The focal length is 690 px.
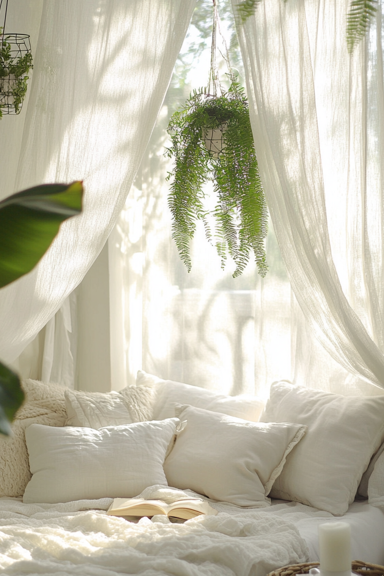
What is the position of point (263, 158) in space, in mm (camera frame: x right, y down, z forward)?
(263, -479, 2554)

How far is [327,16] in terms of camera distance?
8.25 feet

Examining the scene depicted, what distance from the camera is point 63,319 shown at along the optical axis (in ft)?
11.7

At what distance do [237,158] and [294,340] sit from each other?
0.83 metres

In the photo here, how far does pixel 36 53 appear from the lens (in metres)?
2.70

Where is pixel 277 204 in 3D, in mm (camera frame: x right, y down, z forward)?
(316, -307, 2551)

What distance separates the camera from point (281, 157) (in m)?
2.50

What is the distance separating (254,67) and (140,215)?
3.85 ft

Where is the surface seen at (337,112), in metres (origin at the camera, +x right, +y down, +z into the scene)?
(0.54, -0.65, 2.55)

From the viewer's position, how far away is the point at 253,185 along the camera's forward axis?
8.95 ft

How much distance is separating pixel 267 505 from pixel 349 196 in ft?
3.89

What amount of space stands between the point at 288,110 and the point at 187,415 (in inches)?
50.9

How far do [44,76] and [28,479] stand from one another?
1.59 metres

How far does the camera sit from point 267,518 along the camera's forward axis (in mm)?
2211

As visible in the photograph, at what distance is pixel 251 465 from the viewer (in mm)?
2584

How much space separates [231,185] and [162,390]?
1005 millimetres

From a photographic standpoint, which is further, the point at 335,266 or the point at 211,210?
the point at 211,210

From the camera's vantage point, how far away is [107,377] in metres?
3.61

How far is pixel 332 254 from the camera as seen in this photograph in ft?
8.38

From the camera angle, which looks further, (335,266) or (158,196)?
(158,196)

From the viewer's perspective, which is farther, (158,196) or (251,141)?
(158,196)
